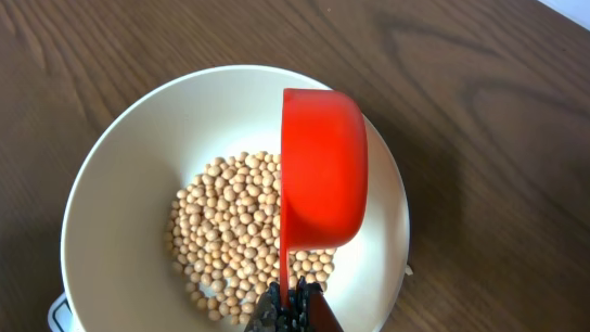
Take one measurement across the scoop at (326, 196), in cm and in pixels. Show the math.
Physical size ≈ 2.6 cm
Endpoints: (281, 196), (366, 197)
Apparent size = √((366 − 281)² + (197 − 196)²) = 85 px
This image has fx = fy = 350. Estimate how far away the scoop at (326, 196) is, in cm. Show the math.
Depth = focal length × physical size ÷ apparent size = 350 × 2.6 ÷ 85 = 10.7 cm
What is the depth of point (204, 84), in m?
0.195
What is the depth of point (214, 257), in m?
0.219
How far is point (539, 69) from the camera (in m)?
0.282
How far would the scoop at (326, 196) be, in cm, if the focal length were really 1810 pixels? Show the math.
Depth = focal length × physical size ÷ apparent size = 1810 × 2.6 ÷ 85 = 55.4 cm
